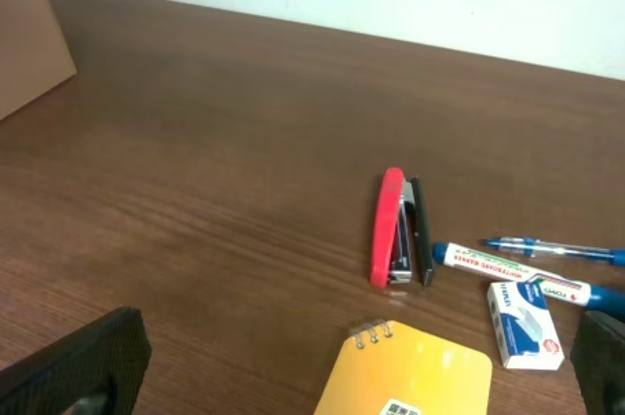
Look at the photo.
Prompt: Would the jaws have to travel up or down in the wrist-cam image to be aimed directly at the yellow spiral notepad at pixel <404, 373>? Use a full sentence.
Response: In the wrist camera image, pointing straight at the yellow spiral notepad at pixel <404, 373> requires the gripper to move down.

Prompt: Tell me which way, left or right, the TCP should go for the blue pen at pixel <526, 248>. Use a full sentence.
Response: The blue pen at pixel <526, 248> is positioned to the gripper's right.

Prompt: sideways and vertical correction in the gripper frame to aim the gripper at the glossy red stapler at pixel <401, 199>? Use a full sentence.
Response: The in-plane displacement from the gripper axis to the glossy red stapler at pixel <401, 199> amounts to 27 mm right and 89 mm down.

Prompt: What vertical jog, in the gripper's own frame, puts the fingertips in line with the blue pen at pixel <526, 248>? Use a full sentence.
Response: The TCP, moving up or down in the gripper's frame to center on the blue pen at pixel <526, 248>, needs to go 114 mm down.

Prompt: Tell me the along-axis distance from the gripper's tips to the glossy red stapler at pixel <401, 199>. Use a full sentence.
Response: The forward offset of the glossy red stapler at pixel <401, 199> from the gripper's fingertips along the gripper's axis is 220 mm.

